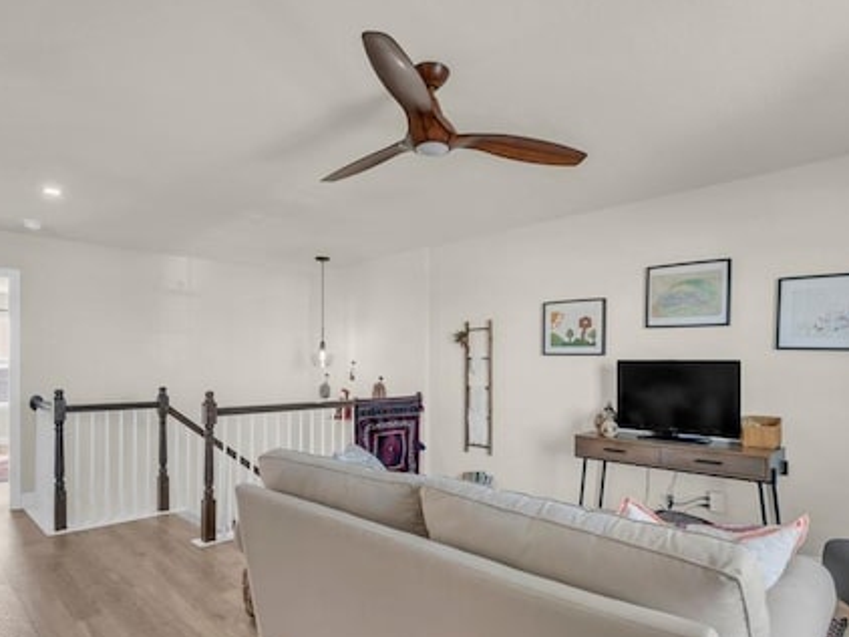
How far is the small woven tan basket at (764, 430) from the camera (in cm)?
321.3
